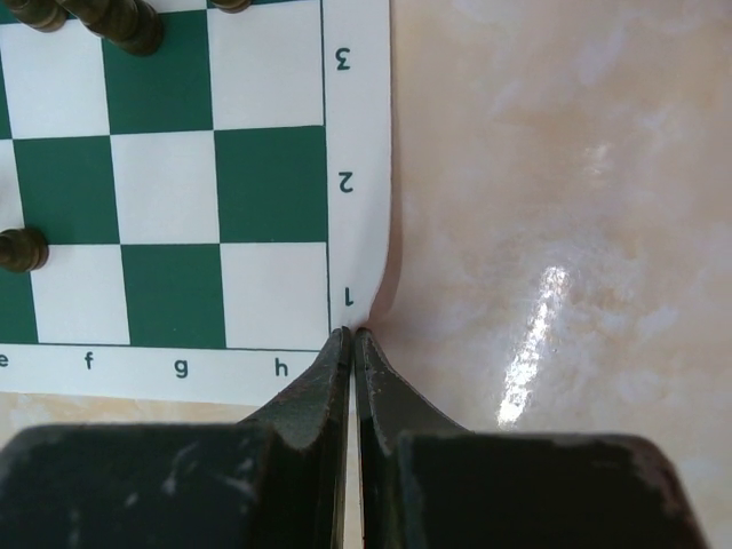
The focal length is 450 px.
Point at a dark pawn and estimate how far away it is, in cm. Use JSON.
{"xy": [24, 246], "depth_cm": 15.2}
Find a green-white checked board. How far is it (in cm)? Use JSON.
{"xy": [201, 180], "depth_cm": 14.9}
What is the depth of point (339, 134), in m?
0.141
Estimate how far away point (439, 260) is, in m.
0.144
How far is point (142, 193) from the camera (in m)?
0.152
